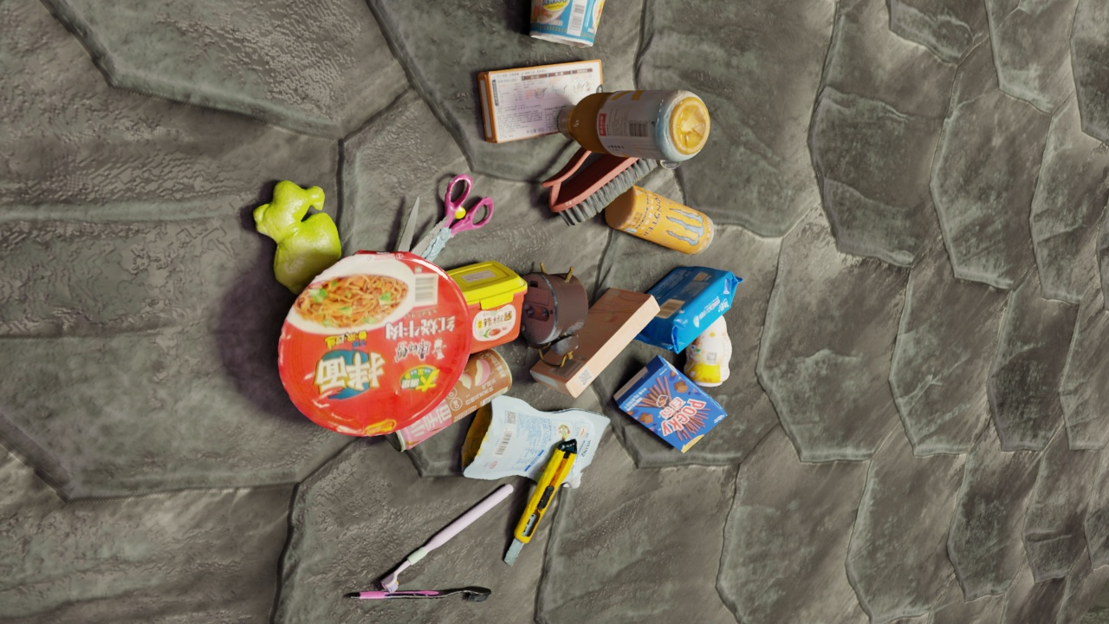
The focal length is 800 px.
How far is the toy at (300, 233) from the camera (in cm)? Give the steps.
Edge pixels: (278, 181), (316, 275)
Physical size across the view ≈ 9.8 cm
Size in the image = √((316 − 278)² + (275 − 181)²) = 101 px
Distance from the camera = focal length × physical size ÷ size in the image = 800 × 9.8 ÷ 101 = 77.6 cm
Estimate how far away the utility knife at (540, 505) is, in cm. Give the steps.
Edge pixels: (573, 439), (507, 564)
Physical size across the view ≈ 17.6 cm
Size in the image = √((573 − 507)² + (564 − 439)²) = 141 px
Distance from the camera = focal length × physical size ÷ size in the image = 800 × 17.6 ÷ 141 = 99.9 cm
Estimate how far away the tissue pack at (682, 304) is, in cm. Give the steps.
Edge pixels: (641, 341), (723, 269)
Physical size across the view ≈ 14.2 cm
Size in the image = √((723 − 641)² + (341 − 269)²) = 109 px
Distance from the camera = focal length × physical size ÷ size in the image = 800 × 14.2 ÷ 109 = 104.2 cm
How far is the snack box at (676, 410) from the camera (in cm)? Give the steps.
Edge pixels: (633, 376), (704, 435)
Physical size across the view ≈ 12.7 cm
Size in the image = √((704 − 633)² + (435 − 376)²) = 92 px
Distance from the camera = focal length × physical size ÷ size in the image = 800 × 12.7 ÷ 92 = 110.4 cm
